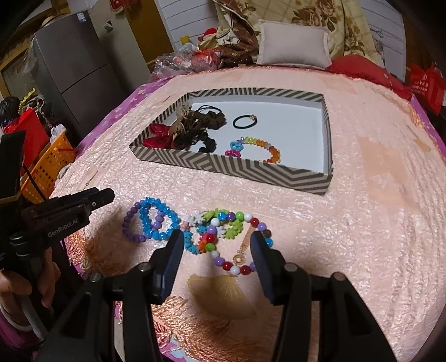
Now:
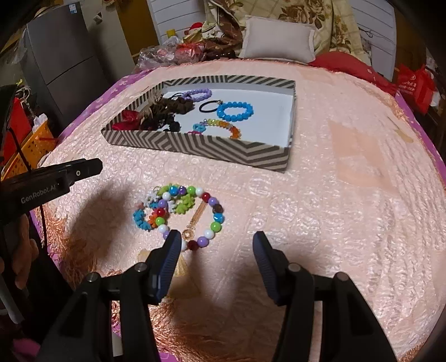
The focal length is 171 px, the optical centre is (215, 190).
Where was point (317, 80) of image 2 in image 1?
[340, 89]
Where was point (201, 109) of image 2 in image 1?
[235, 125]
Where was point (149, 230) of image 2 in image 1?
[197, 254]
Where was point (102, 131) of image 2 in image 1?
[131, 147]
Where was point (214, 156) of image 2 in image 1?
[258, 179]
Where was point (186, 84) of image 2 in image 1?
[213, 96]
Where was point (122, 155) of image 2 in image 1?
[155, 173]
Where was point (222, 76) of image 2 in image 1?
[250, 89]
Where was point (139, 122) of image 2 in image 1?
[171, 139]
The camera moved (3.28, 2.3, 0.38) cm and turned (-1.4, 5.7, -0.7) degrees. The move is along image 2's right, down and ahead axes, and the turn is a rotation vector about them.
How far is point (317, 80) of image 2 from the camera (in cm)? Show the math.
Same point in image 1: (340, 89)
Lens distortion: too large to triangulate
Depth by eye ≈ 34.5 cm
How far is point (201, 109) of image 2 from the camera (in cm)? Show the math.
Same point in image 1: (235, 125)
Lens distortion: too large to triangulate
Depth by eye ≈ 29.5 cm
